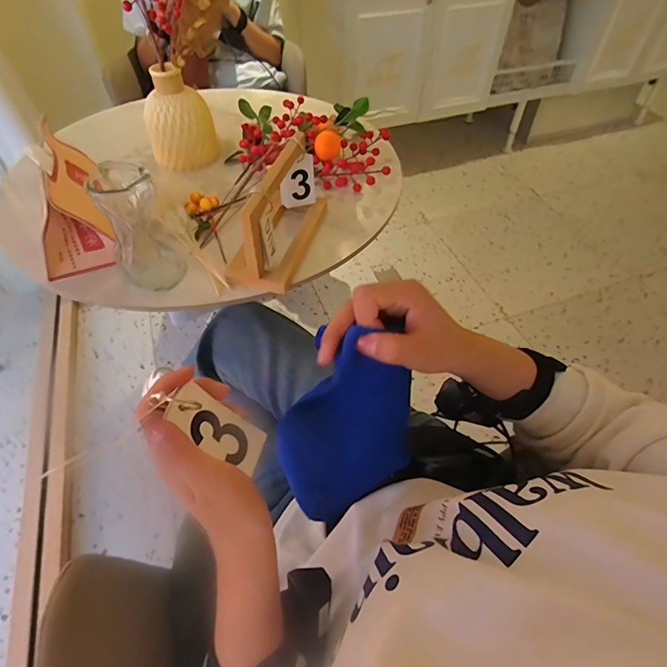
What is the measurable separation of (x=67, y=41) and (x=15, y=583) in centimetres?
147.1

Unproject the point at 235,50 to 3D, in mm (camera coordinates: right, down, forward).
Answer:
(-291, -840, 1213)

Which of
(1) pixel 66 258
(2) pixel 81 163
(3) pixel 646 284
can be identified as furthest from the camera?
(3) pixel 646 284

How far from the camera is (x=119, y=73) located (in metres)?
1.258

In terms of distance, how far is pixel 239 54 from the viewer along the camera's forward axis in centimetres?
122.0

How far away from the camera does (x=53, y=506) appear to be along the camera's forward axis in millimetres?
1025

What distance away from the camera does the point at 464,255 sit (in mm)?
1637

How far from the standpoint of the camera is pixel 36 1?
1.136 meters

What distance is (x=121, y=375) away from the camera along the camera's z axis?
1302 mm

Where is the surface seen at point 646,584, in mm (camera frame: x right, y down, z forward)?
(148, 118, 196)

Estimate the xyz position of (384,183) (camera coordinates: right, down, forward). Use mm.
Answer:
(84, -249, 679)

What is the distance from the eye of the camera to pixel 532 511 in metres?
0.253

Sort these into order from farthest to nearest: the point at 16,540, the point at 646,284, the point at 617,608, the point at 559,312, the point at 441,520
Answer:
the point at 646,284 → the point at 559,312 → the point at 16,540 → the point at 441,520 → the point at 617,608

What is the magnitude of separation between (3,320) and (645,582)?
5.874 feet

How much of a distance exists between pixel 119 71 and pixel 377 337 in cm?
144.4

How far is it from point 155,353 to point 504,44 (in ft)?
6.273

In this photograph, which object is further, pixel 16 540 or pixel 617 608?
pixel 16 540

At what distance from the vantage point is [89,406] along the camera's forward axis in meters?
1.230

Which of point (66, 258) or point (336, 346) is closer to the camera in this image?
point (336, 346)

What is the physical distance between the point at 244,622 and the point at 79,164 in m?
0.643

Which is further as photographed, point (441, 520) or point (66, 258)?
point (66, 258)

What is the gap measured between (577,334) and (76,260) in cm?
141.6

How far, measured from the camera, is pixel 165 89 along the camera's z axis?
2.171ft
